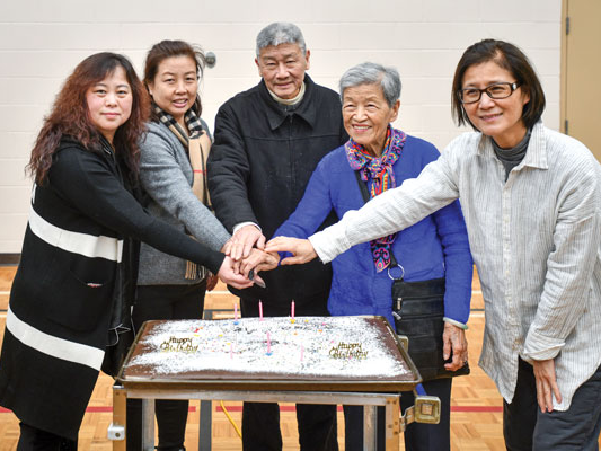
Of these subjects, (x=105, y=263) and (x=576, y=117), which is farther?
(x=576, y=117)

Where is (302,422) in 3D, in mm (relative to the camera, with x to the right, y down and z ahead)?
(8, 664, 2227)

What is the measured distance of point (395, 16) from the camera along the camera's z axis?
5.59 meters

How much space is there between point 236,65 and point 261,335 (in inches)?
168

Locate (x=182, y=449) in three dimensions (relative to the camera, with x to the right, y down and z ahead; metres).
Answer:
(-0.42, 0.79, 2.33)

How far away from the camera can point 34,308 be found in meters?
1.77

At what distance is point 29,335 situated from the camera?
1.78 metres

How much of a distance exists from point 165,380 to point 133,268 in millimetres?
631

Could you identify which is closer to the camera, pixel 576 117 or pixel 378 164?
pixel 378 164

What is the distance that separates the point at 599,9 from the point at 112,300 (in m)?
5.20

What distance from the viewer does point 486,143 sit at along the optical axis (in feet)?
5.32

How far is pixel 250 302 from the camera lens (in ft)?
7.32

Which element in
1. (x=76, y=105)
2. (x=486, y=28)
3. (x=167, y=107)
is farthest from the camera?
(x=486, y=28)

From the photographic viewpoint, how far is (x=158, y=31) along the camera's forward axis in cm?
557

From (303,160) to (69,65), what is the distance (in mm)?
4198

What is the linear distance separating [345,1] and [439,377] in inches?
172

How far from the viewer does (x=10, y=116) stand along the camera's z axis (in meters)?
5.70

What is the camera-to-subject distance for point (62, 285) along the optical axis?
1.75 metres

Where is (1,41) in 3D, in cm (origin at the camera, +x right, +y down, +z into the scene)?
(-251, -155, 558)

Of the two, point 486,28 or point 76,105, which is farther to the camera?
point 486,28

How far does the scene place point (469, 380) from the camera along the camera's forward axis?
329 cm

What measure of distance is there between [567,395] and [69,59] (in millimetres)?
5182

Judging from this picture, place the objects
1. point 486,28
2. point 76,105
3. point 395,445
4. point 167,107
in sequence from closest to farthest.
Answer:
point 395,445
point 76,105
point 167,107
point 486,28
